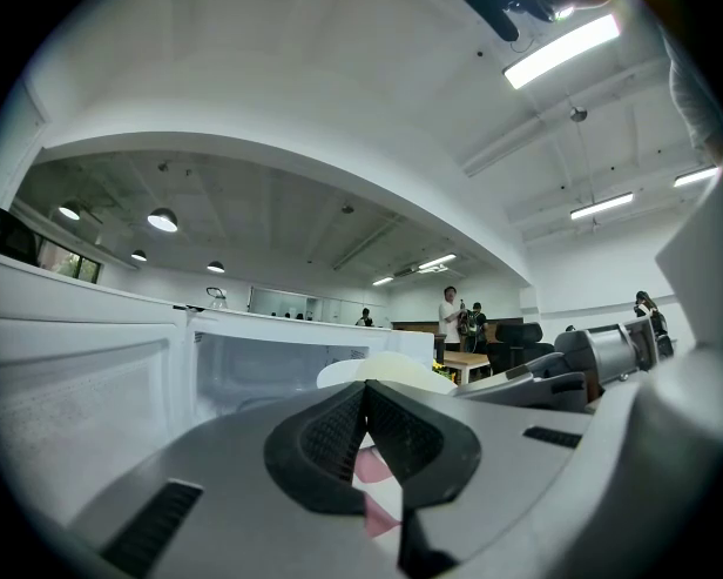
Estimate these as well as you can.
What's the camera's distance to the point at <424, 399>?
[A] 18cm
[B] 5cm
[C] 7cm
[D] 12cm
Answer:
C
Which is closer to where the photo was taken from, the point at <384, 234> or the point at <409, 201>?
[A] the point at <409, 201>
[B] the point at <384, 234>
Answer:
A
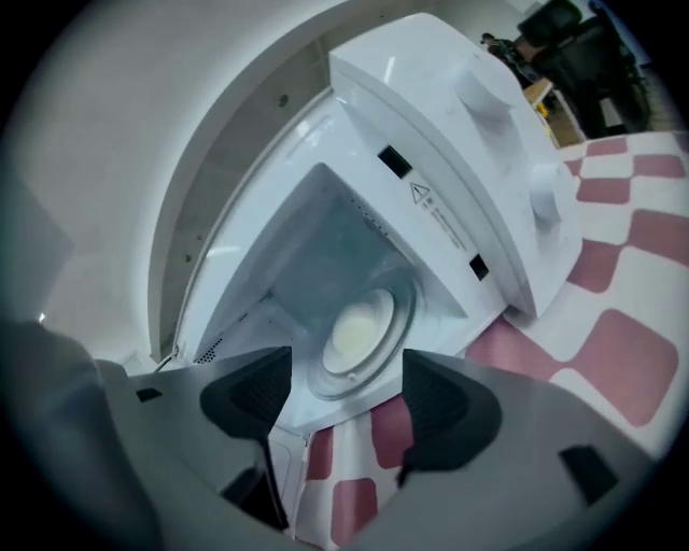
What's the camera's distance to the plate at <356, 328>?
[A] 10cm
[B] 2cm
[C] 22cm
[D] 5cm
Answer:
C
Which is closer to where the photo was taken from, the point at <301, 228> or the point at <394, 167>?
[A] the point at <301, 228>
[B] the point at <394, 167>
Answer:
B
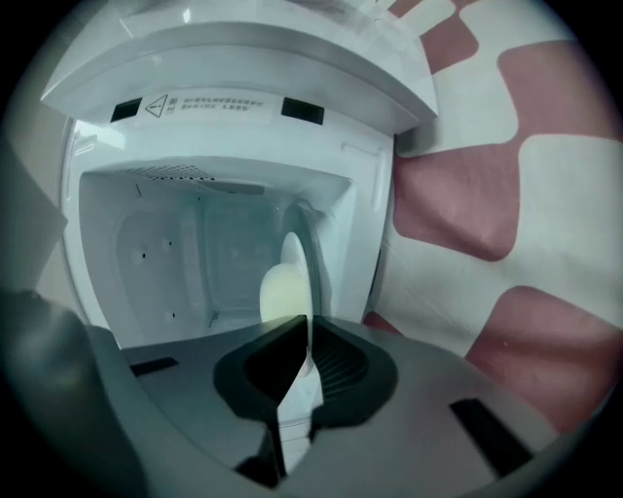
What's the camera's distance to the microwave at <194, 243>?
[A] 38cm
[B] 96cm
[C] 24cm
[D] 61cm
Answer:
C
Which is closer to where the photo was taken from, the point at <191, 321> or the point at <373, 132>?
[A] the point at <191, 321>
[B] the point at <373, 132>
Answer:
B
